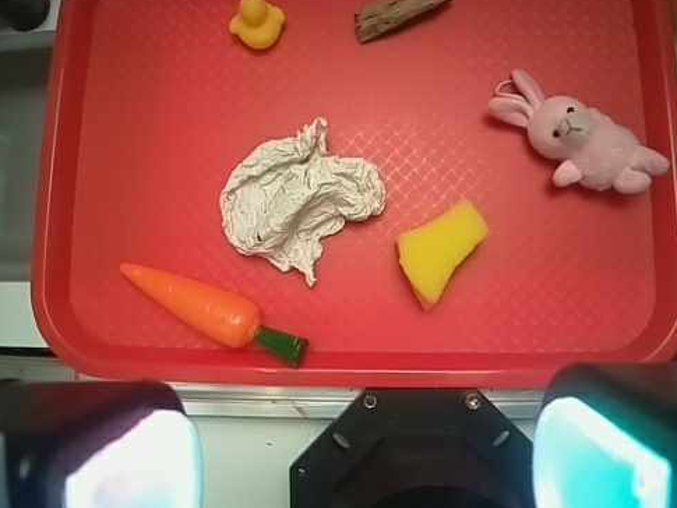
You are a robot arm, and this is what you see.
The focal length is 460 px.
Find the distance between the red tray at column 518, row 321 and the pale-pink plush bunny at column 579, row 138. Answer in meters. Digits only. 0.118
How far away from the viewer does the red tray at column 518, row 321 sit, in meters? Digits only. 0.291
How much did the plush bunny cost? Can't tell from the photo.
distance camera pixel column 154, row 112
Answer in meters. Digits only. 0.320
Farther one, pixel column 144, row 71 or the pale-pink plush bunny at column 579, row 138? pixel column 144, row 71
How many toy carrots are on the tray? There is one toy carrot on the tray.
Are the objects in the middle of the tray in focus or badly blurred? They are reasonably in focus, with their outlines easy to see.
